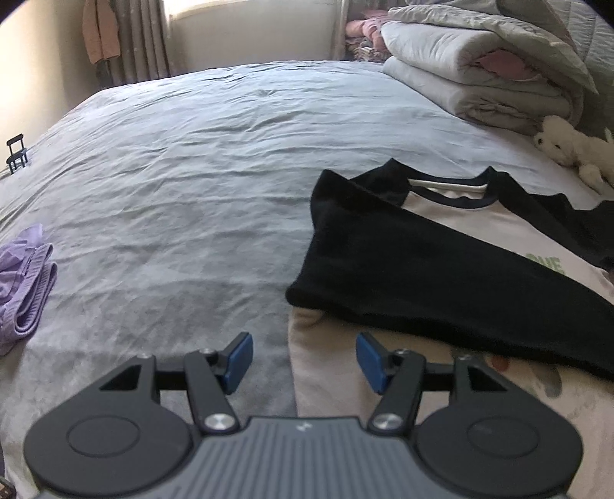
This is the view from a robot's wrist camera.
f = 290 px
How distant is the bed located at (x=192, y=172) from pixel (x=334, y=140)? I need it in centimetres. 20.8
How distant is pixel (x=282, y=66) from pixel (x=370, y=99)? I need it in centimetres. 63.6
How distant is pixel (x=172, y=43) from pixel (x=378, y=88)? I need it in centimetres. 195.6
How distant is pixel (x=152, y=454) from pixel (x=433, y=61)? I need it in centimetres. 83.7
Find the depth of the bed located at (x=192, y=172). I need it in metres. 0.329
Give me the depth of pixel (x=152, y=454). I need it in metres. 0.043
